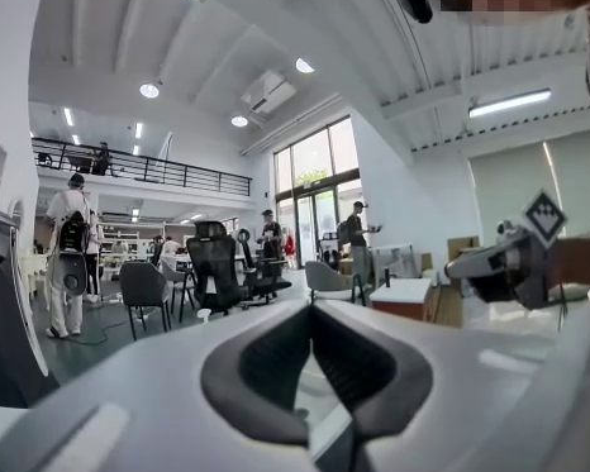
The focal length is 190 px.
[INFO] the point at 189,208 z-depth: 6.54 m.
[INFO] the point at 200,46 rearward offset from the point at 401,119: 0.88 m.
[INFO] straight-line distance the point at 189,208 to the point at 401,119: 7.03 m.
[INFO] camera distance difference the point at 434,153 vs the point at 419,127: 0.65 m.
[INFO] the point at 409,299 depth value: 1.25 m.
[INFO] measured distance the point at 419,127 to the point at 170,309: 4.92 m.
